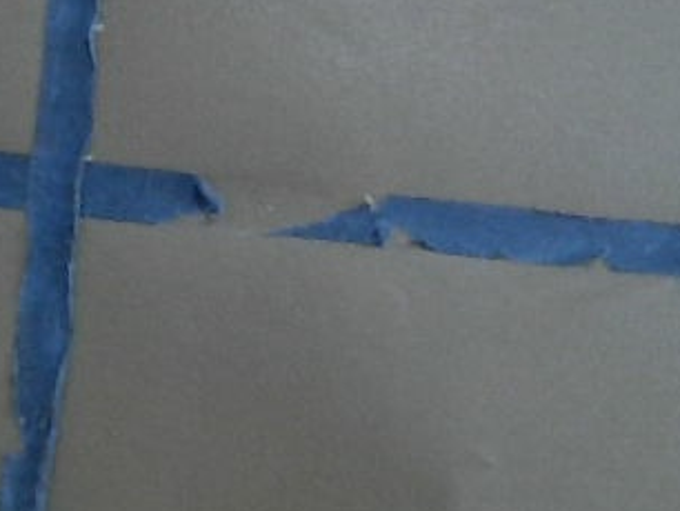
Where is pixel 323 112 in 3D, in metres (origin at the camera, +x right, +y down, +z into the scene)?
(-0.003, -0.026, 0.189)

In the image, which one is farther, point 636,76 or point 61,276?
point 636,76

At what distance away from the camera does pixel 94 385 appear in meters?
0.173

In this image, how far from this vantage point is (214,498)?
0.176 meters

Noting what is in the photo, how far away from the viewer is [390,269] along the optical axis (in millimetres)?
189

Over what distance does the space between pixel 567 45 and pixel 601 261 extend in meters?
0.041

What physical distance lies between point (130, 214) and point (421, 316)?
56 millimetres

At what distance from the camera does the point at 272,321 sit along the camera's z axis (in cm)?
18.2

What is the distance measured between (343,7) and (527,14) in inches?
1.38

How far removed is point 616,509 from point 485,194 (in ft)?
0.205

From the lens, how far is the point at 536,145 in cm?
19.8

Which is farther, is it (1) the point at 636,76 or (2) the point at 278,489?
(1) the point at 636,76

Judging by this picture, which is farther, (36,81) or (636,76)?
(636,76)

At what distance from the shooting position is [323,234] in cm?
18.6

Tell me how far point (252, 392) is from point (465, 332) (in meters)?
0.041

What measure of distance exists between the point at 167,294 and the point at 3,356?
3.0 cm

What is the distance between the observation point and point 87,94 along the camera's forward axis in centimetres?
17.9

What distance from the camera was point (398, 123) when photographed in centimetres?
19.2

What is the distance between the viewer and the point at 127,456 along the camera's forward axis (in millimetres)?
173

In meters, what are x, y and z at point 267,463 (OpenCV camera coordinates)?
(-0.013, 0.037, 0.179)

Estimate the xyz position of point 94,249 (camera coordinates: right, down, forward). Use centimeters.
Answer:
(-4.3, -0.1, 17.6)
